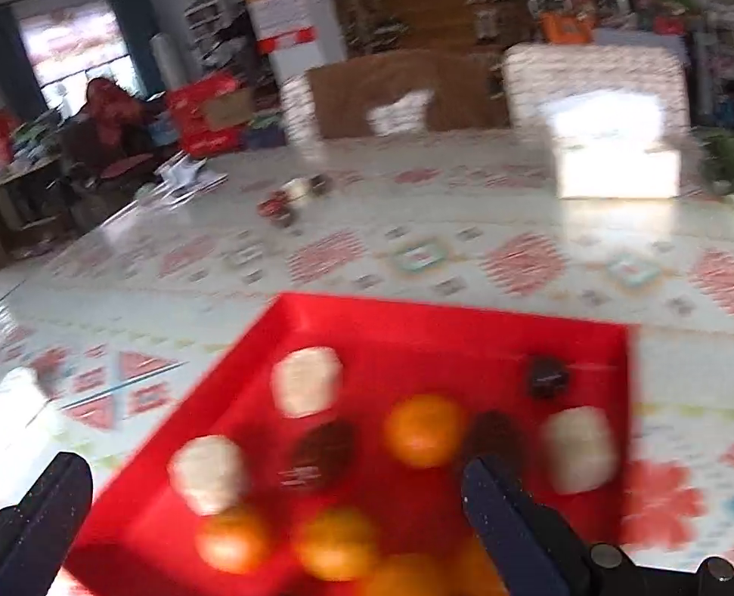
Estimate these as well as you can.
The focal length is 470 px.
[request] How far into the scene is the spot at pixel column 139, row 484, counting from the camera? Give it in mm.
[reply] 213 millimetres.
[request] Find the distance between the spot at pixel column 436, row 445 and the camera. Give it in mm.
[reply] 206 millimetres.
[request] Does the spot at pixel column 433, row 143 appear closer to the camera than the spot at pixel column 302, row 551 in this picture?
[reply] No.
